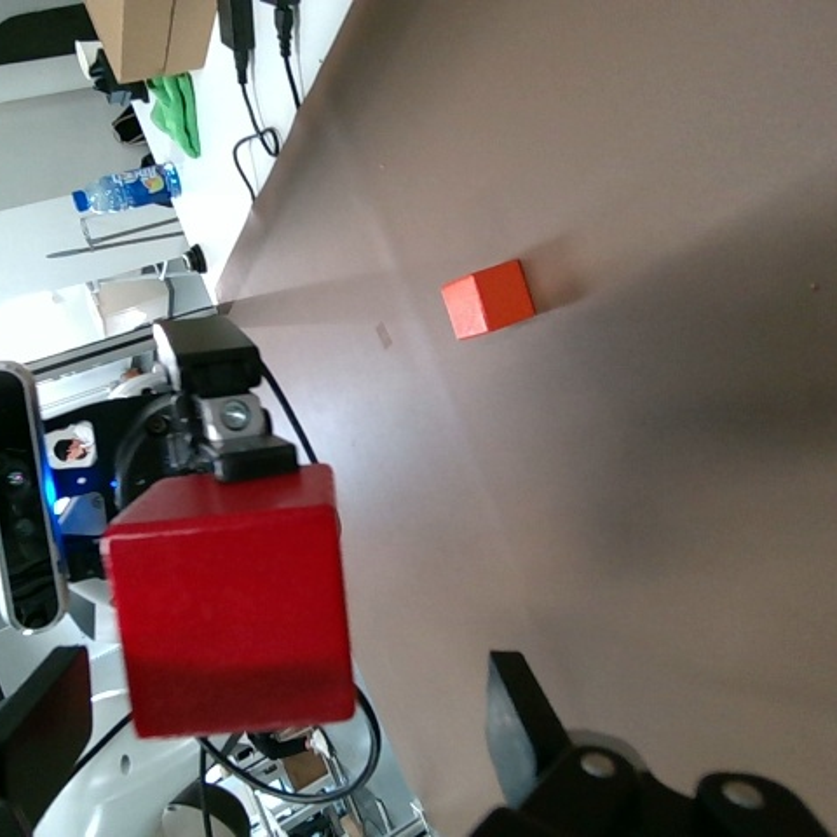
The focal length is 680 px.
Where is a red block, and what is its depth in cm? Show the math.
Position in the image: (225, 576)
Endpoints: (118, 613), (342, 591)
Apparent size = sqrt((342 - 118)^2 + (613 - 591)^2) = 225 px
Physical size ≈ 4.8 cm
Depth = focal length * physical size / apparent size = 680 * 4.8 / 225 = 14.5 cm
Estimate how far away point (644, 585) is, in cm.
53.3
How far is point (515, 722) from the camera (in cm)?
12.2
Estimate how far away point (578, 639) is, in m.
0.639
